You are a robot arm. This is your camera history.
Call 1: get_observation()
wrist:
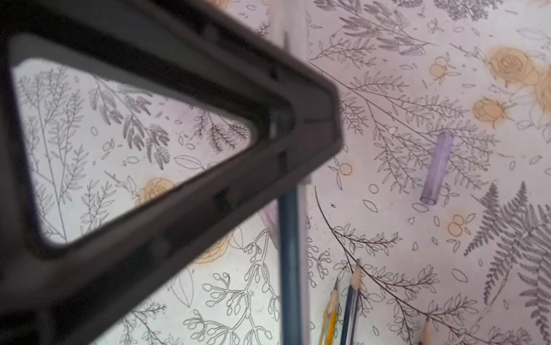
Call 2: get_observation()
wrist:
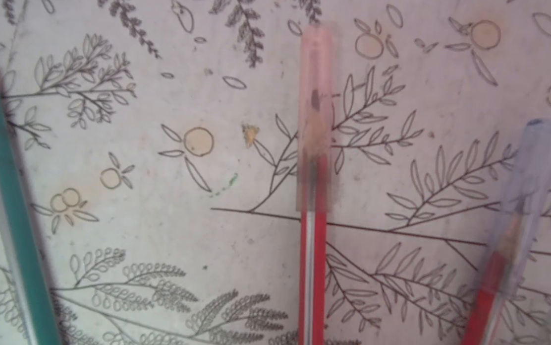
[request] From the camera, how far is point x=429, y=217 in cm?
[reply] 9.3 cm.
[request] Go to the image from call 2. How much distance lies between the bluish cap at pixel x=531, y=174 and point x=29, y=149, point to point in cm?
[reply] 14.7 cm.
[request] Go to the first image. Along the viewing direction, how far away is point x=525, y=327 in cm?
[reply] 17.3 cm.
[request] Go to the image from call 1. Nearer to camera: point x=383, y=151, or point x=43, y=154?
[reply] Point x=383, y=151.
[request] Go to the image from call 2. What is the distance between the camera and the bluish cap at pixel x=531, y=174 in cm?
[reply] 9.1 cm.
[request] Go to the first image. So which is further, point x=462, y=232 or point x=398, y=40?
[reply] Point x=398, y=40.
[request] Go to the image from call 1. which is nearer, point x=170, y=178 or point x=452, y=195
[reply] Point x=452, y=195.
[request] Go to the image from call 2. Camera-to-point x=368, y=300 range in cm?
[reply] 9.3 cm.
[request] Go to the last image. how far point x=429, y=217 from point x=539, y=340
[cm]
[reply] 4.7 cm.
